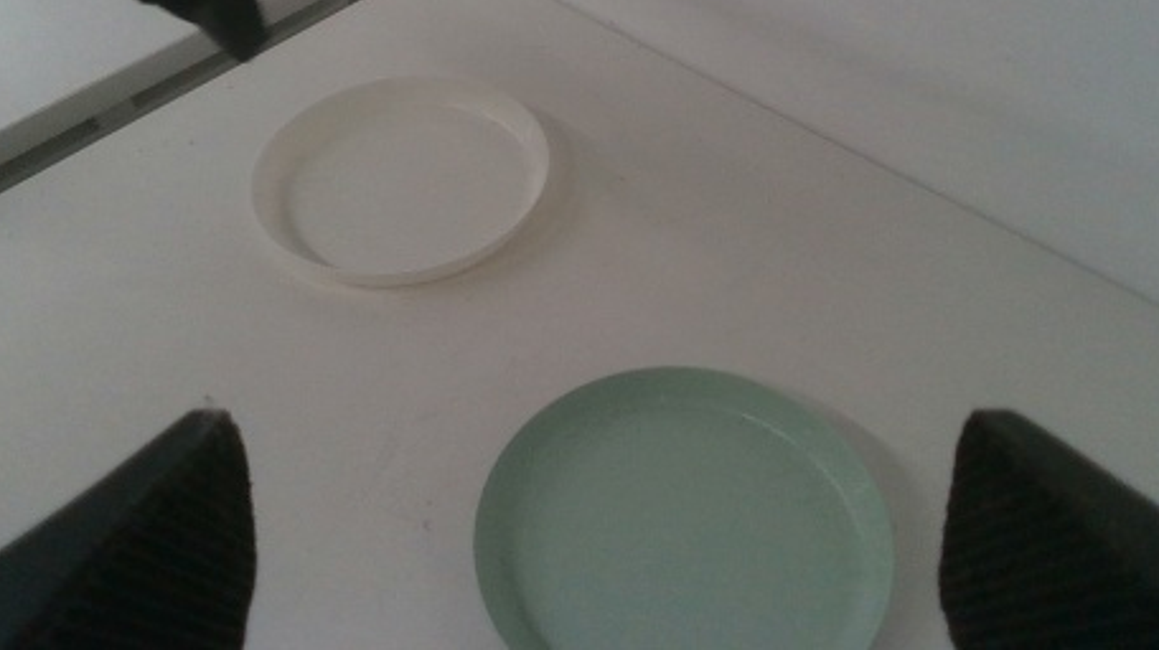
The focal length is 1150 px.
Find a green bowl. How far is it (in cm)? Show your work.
Pixel: (687, 514)
Edge pixels: (479, 509), (888, 509)
Size in pixels = 888 - 479 = 409 px
Real size ≈ 18.5 cm
Depth = focal length × real size / size in pixels = 1150 × 18.5 / 409 = 52.0 cm
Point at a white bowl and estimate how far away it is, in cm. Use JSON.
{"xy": [402, 181], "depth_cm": 71.5}
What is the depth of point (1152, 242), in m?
0.590
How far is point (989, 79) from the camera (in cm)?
61.1
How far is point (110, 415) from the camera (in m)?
0.603
